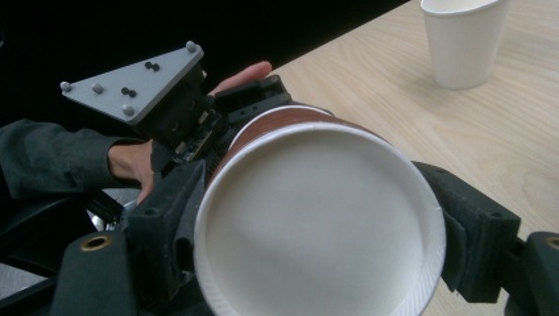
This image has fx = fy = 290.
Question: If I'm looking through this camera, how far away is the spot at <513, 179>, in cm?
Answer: 22.2 cm

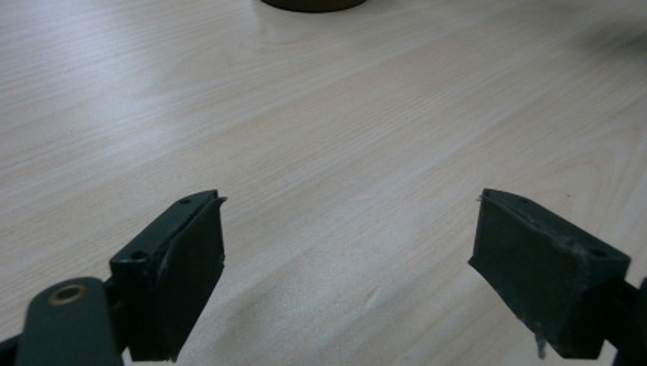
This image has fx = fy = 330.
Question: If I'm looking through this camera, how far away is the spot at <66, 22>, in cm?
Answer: 23.7 cm

